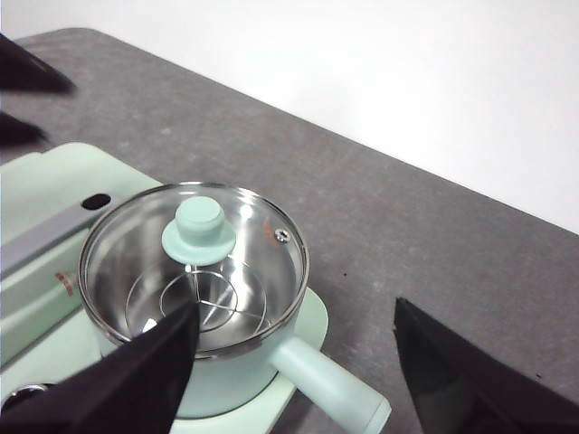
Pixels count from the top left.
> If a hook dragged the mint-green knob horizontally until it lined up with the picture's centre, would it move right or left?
right
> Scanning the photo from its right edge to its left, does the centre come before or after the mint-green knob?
before
